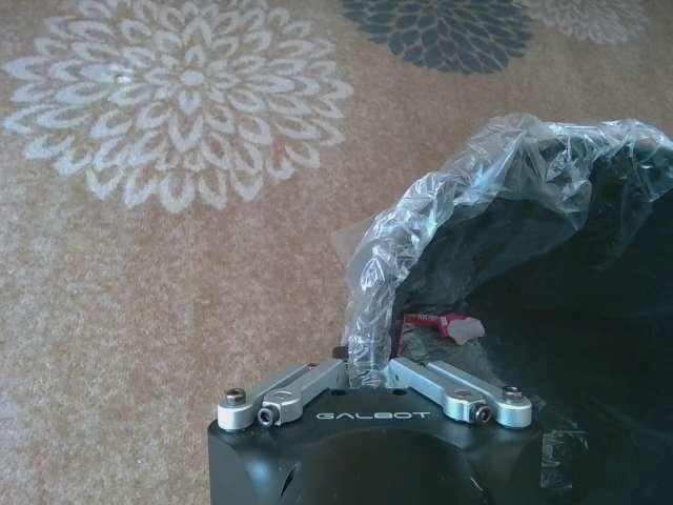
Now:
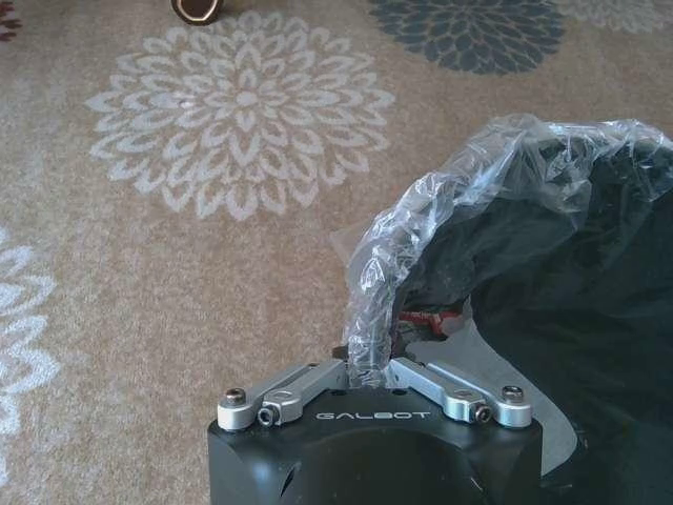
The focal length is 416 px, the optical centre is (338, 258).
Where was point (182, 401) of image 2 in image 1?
[88, 414]
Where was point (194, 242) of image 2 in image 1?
[118, 234]
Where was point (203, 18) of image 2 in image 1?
out of view
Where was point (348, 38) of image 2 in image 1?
[309, 22]
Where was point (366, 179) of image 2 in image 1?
[315, 175]
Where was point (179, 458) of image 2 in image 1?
[78, 479]
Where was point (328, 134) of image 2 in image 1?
[279, 123]
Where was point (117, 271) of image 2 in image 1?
[24, 263]
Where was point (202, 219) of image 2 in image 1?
[130, 208]
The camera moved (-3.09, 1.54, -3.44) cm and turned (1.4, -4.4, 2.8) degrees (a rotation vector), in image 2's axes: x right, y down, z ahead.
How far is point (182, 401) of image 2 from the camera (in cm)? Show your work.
In image 1: (88, 414)
Lens distortion: small
Corrected for the turn = (88, 414) rotated by (-1.4, 4.4, -2.8) degrees = (135, 430)
Parallax in x = 135 − 182 = -47 px
Pixels from centre = 135 − 338 = -203 px
Depth = (focal length × move right − pixels from centre × move ahead) ÷ parallax = (416 × (-3.09) − (-203) × (-3.44)) ÷ (-47) = (-1285.44 − 698.32) ÷ (-47) = -1983.76 ÷ (-47) = 42.2 cm
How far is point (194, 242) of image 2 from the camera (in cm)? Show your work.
In image 1: (118, 234)
Lens distortion: small
Corrected for the turn = (118, 234) rotated by (-1.4, 4.4, -2.8) degrees = (157, 254)
Parallax in x = 157 − 194 = -37 px
Pixels from centre = 157 − 338 = -181 px
Depth = (focal length × move right − pixels from centre × move ahead) ÷ parallax = (416 × (-3.09) − (-181) × (-3.44)) ÷ (-37) = (-1285.44 − 622.64) ÷ (-37) = -1908.08 ÷ (-37) = 51.6 cm
